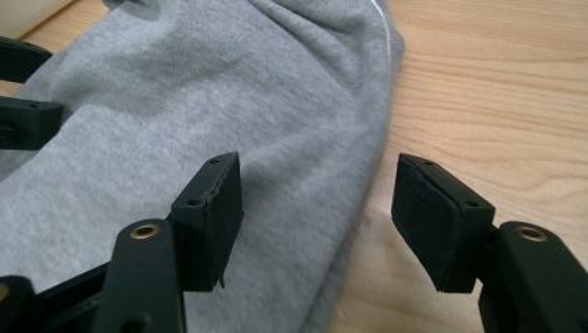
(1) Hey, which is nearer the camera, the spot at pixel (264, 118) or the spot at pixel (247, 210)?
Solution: spot at pixel (247, 210)
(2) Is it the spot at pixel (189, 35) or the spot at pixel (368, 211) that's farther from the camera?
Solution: spot at pixel (189, 35)
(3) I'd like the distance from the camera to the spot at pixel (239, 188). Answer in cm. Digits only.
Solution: 9.4
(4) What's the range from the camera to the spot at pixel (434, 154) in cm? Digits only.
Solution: 12.8
